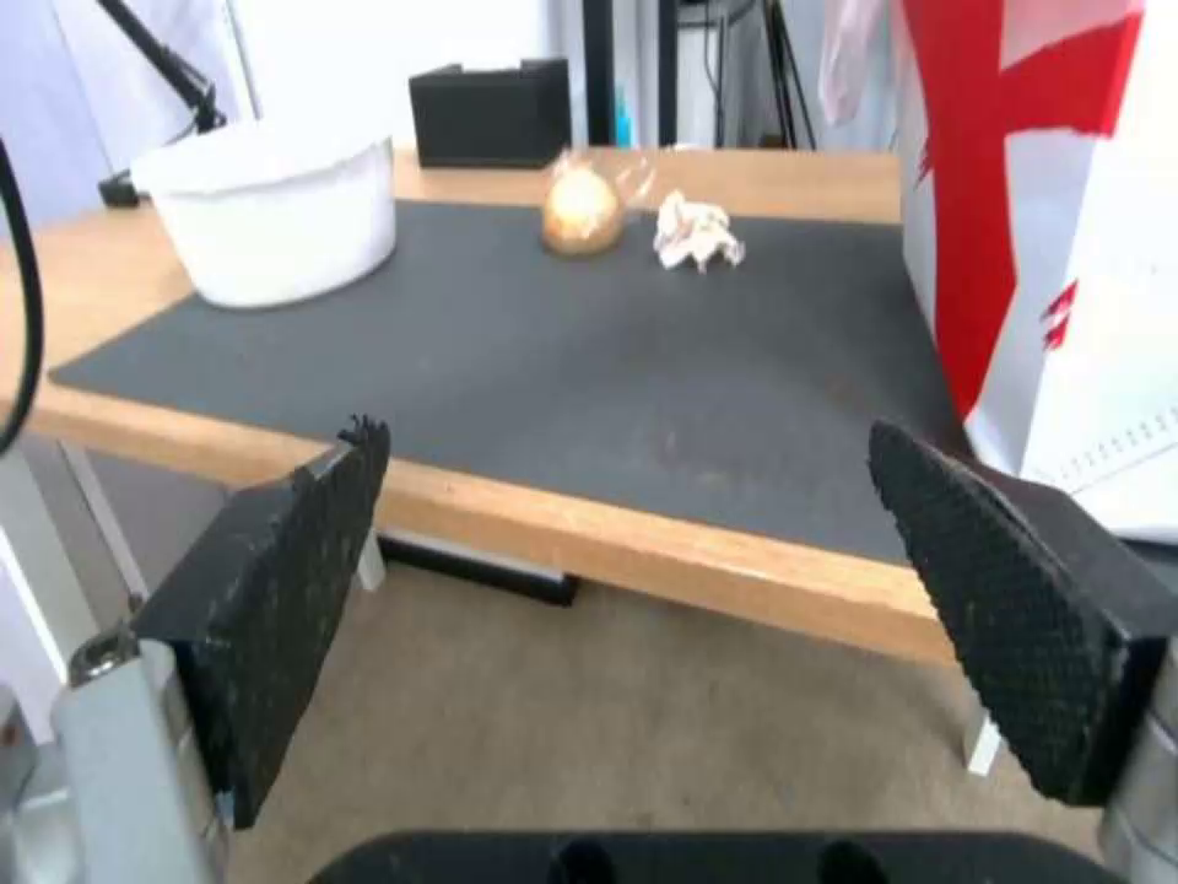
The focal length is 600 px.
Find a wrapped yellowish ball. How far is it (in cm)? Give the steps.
Location: (581, 210)
Edges: (545, 198), (623, 218)
Apparent size = √((623 - 545)² + (218 - 198)²) = 81 px
Actual size ≈ 7.5 cm
Depth = focal length × actual size / apparent size = 600 × 7.5 / 81 = 55.6 cm
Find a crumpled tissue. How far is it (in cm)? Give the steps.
Location: (697, 235)
Edges: (655, 228), (734, 234)
Apparent size = √((734 - 655)² + (234 - 228)²) = 79 px
Actual size ≈ 7.2 cm
Depth = focal length × actual size / apparent size = 600 × 7.2 / 79 = 54.7 cm
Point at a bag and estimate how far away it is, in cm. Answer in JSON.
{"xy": [1043, 222], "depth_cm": 24.7}
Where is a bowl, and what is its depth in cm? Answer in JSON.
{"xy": [276, 210], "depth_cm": 48.7}
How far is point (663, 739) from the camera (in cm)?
111.0
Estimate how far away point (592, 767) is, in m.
1.084
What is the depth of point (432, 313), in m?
0.510
